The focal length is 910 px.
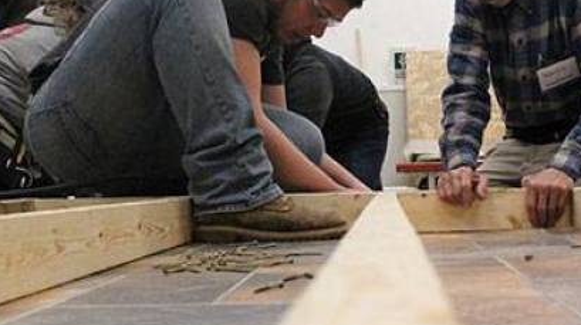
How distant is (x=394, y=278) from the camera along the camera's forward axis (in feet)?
2.06

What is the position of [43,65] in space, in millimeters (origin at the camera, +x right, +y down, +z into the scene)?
(-628, -247, 2386)

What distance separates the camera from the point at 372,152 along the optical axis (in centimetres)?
385

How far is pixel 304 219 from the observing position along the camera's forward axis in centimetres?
213

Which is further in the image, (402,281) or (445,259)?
(445,259)

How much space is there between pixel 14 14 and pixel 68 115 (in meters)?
1.52

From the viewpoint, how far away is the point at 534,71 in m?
2.77

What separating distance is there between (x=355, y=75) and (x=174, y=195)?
1.37m

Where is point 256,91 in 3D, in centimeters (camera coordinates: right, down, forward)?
(-8, -17, 222)

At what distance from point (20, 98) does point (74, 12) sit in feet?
1.26

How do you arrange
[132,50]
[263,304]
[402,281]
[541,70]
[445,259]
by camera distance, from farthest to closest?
[541,70]
[132,50]
[445,259]
[263,304]
[402,281]

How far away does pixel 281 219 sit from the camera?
209cm

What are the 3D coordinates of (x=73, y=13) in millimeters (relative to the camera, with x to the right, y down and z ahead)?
(-586, -404, 2521)

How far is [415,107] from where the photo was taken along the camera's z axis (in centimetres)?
819

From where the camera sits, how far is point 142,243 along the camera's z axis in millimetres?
1912

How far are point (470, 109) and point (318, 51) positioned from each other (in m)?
0.82

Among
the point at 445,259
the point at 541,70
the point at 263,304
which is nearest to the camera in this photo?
the point at 263,304

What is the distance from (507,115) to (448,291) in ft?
5.91

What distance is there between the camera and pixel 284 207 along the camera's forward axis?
2.09 m

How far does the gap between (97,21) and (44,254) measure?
80cm

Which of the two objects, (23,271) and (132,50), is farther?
(132,50)

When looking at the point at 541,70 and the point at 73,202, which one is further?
the point at 541,70

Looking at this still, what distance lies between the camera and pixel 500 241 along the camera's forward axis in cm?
205
